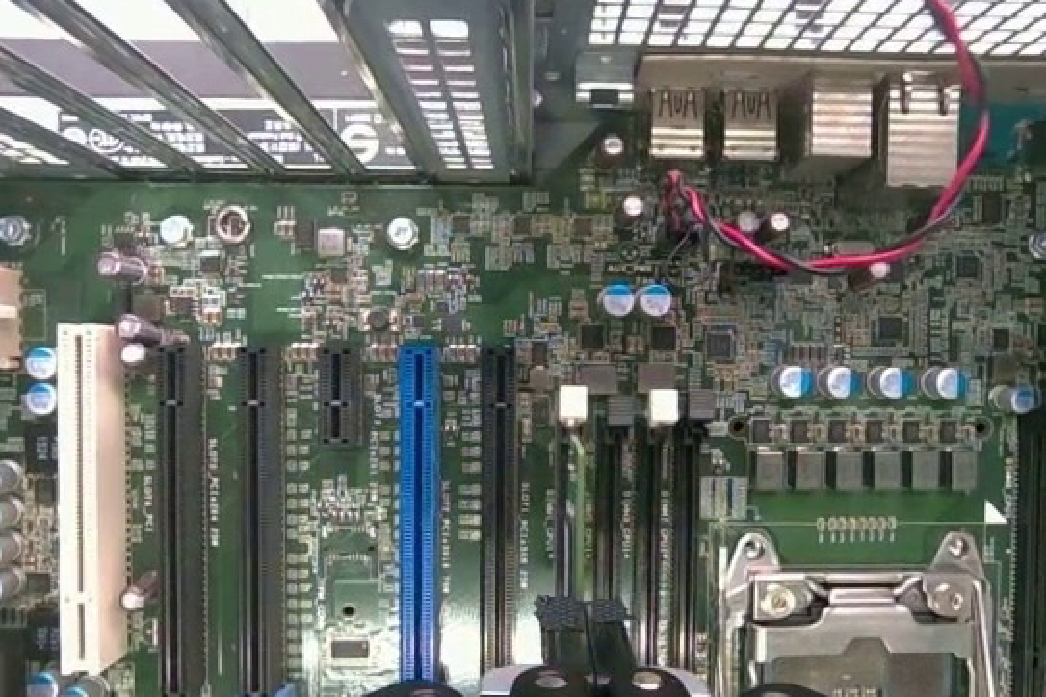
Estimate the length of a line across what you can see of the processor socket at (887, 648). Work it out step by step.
True size ≈ 6.8 cm
Endpoints: (745, 650), (993, 647)
Apparent size = √((993 − 745)² + (650 − 647)²) = 248 px
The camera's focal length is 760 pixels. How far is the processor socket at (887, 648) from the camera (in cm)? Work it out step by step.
Distance = focal length × true size ÷ apparent size = 760 × 6.8 ÷ 248 = 20.8 cm
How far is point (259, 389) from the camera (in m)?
0.193
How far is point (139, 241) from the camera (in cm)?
19.6
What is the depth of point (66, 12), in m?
0.105
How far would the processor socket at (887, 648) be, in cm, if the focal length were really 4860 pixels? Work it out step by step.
Distance = focal length × true size ÷ apparent size = 4860 × 6.8 ÷ 248 = 133.3 cm
